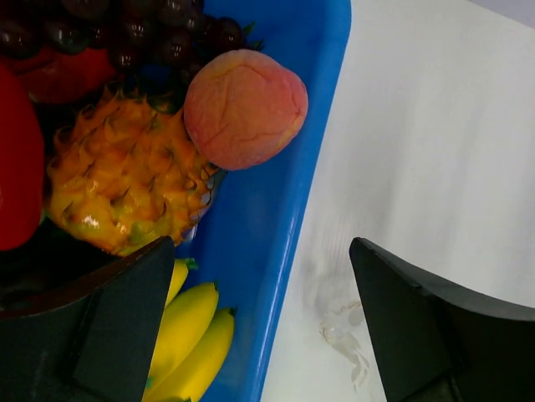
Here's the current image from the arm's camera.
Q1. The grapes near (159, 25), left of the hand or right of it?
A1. left

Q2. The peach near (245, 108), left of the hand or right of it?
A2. left

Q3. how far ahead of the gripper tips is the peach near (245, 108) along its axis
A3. 6.5 centimeters

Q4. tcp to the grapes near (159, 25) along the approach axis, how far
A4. 8.9 centimeters

